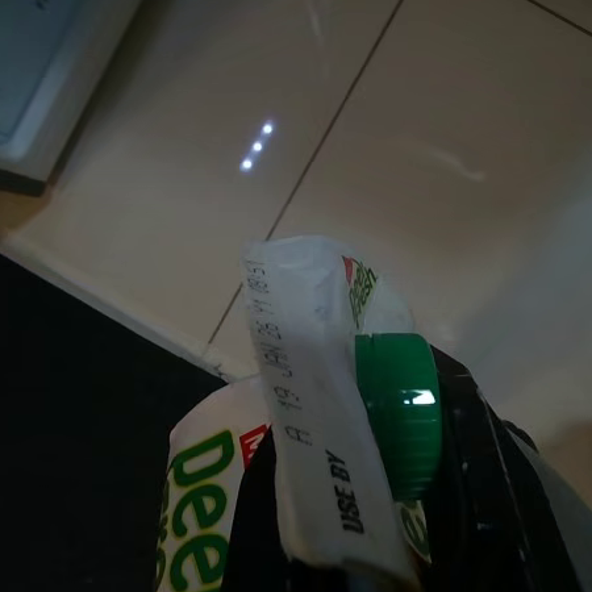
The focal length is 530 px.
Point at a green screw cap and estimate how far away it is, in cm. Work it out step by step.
Position in the image: (395, 365)
Opposite edges: (392, 334), (411, 500)
Apparent size = sqrt((411 - 392)^2 + (500 - 334)^2) = 167 px
True size: about 2.5 cm
Distance from the camera = focal length * true size / apparent size = 530 * 2.5 / 167 = 7.9 cm
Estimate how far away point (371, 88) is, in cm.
61.5
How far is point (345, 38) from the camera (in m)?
0.613
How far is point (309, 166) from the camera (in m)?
0.625
